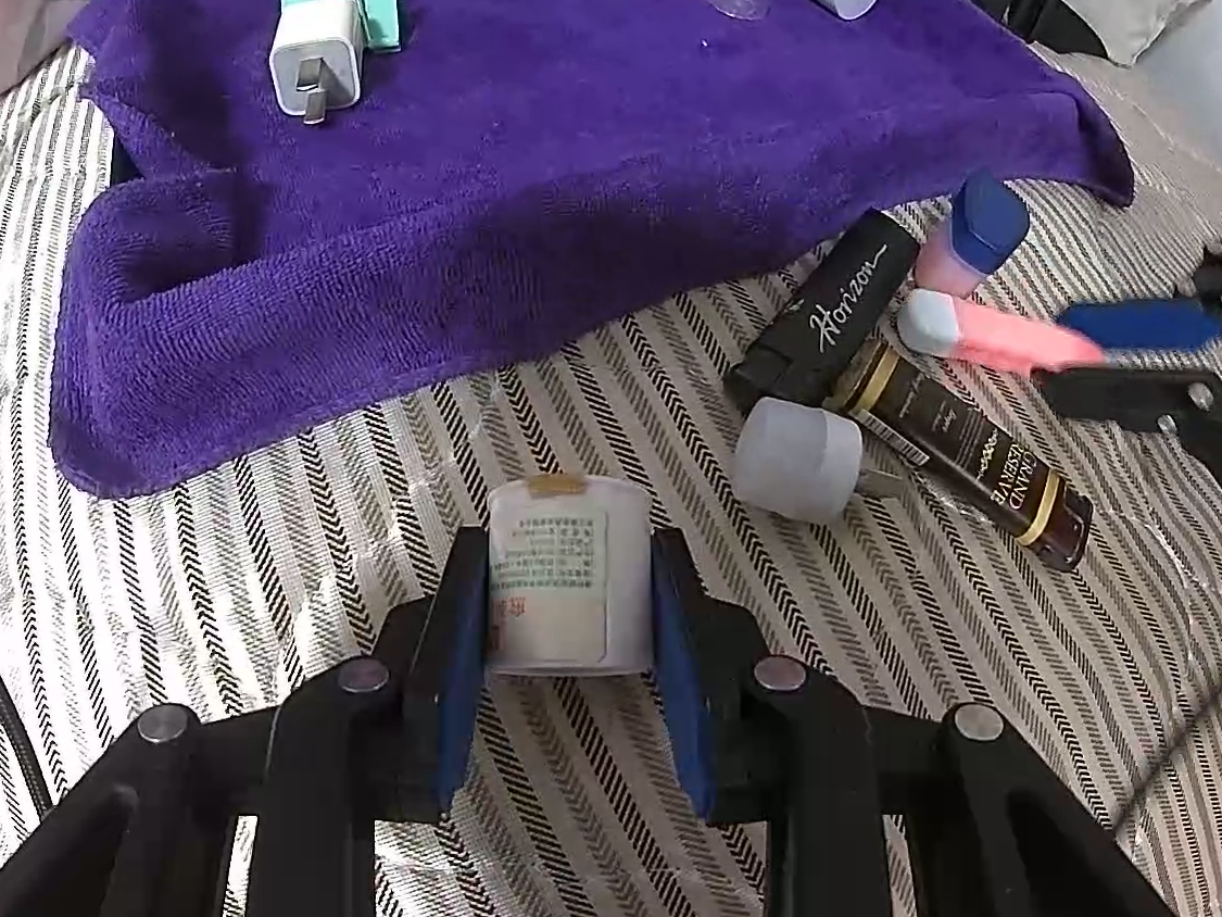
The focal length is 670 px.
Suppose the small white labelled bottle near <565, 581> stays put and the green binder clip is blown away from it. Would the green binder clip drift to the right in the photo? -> no
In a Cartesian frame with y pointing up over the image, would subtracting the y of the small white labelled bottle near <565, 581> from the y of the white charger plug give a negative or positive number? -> positive
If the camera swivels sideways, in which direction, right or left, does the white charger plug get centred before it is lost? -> left
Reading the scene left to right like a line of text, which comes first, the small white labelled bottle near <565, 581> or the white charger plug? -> the white charger plug
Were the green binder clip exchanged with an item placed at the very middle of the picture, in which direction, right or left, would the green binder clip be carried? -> right
